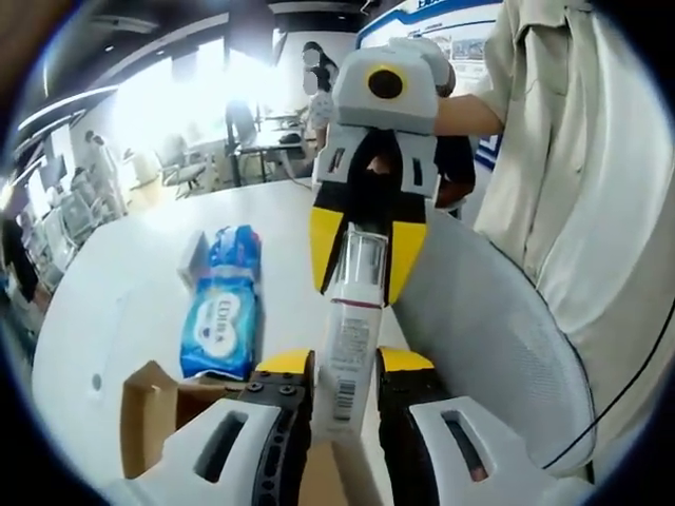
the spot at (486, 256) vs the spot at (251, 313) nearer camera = the spot at (486, 256)
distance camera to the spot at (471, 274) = 10.4 inches
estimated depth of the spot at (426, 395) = 2.4 inches
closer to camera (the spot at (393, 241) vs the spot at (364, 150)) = the spot at (393, 241)
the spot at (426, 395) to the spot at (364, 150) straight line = 6.1 inches
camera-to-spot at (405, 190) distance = 5.2 inches
